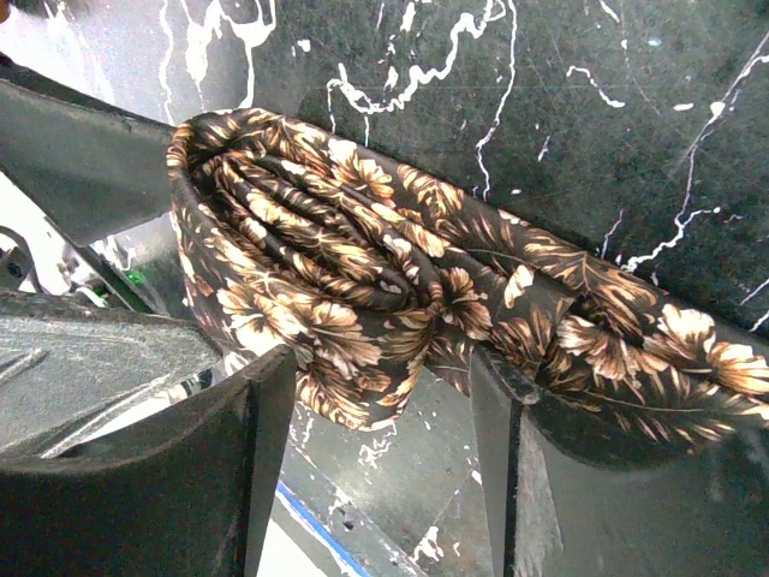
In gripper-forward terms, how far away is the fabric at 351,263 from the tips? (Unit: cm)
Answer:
Still 1.1 centimeters.
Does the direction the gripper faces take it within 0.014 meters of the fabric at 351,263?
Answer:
Nope
